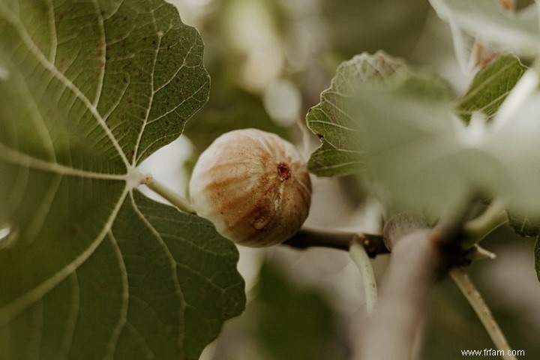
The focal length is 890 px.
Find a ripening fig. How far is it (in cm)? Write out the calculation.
Position in the image: (252, 187)
Edges: (201, 154), (303, 220)
Span in pixels = sqrt((303 - 201)^2 + (220 - 154)^2) = 121 px
Real span ≈ 4.5 cm
Distance = focal length * real span / span in pixels = 890 * 4.5 / 121 = 33.1 cm
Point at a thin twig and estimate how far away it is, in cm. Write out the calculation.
Position in the image: (365, 274)
Edges: (357, 243), (370, 313)
Span in pixels = sqrt((370 - 357)^2 + (313 - 243)^2) = 71 px
Real span ≈ 2.5 cm
Distance = focal length * real span / span in pixels = 890 * 2.5 / 71 = 31.3 cm
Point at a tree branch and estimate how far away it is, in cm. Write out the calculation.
Position in the image: (337, 241)
Edges: (285, 241), (385, 244)
Span in pixels = sqrt((385 - 285)^2 + (244 - 241)^2) = 100 px
Real span ≈ 3.9 cm
Distance = focal length * real span / span in pixels = 890 * 3.9 / 100 = 34.7 cm
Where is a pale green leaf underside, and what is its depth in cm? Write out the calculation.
Position in the image: (343, 115)
Edges: (308, 164), (401, 61)
Span in pixels = sqrt((401 - 308)^2 + (164 - 61)^2) = 139 px
Real span ≈ 5.1 cm
Distance = focal length * real span / span in pixels = 890 * 5.1 / 139 = 32.7 cm
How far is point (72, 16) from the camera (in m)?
0.300
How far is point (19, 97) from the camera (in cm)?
29.1
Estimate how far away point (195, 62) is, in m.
0.326
